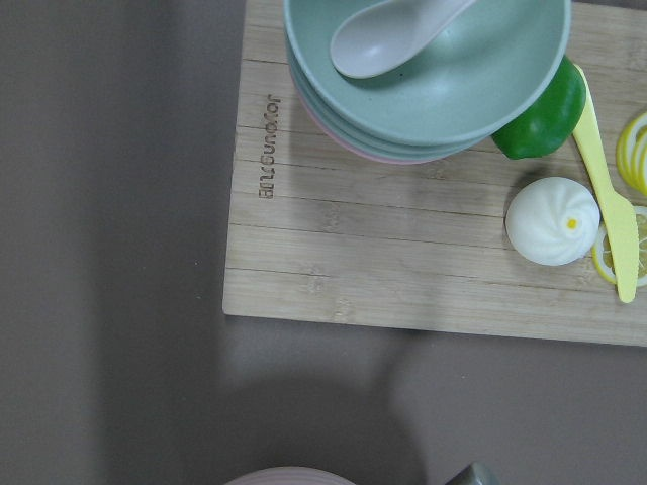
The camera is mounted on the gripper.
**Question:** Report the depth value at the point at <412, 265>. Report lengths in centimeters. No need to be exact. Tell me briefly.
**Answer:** The camera sees the point at <412, 265> at a depth of 33 centimeters.

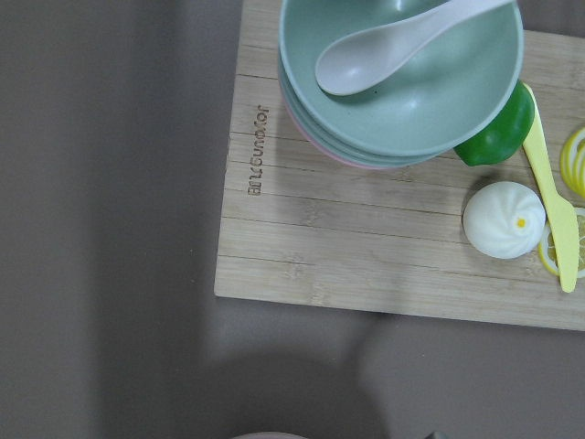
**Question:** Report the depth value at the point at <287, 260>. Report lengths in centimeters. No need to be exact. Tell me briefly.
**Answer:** The camera sees the point at <287, 260> at a depth of 34 centimeters.

